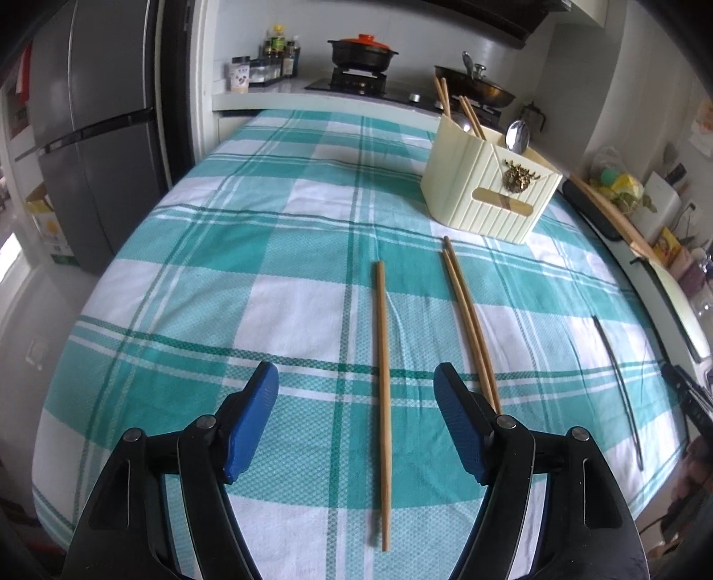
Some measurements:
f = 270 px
The camera is separated from the single chopstick seen at (382,379) by 18.3 cm.
Looking through the camera, the surface at (405,202) is about 35.2 cm away.
Seen from the camera, the cream holder seen at (486,196) lies at a depth of 29.3 cm.
